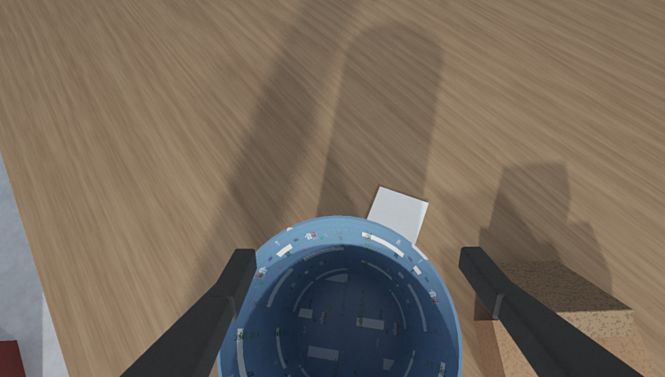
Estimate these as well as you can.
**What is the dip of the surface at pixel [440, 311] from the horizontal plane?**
87 deg

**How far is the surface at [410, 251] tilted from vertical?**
4 deg

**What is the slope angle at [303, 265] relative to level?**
87 deg

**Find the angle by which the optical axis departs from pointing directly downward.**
25 deg

